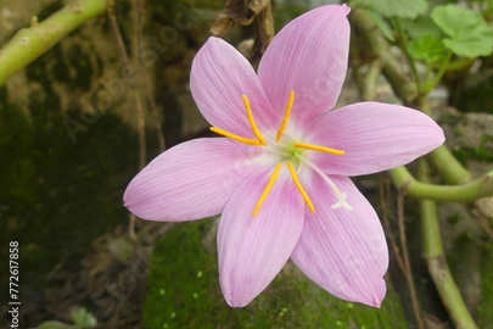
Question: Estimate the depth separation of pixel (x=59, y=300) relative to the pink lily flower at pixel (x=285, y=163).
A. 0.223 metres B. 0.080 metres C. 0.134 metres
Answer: B

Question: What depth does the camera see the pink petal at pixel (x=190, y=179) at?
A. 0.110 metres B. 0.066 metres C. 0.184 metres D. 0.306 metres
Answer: C

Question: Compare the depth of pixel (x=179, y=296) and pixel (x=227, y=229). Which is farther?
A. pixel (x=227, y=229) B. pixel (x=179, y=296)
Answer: B

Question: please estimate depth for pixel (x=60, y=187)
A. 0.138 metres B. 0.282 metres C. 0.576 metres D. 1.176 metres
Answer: B

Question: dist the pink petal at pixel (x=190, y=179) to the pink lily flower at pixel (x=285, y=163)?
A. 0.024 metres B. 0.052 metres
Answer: A

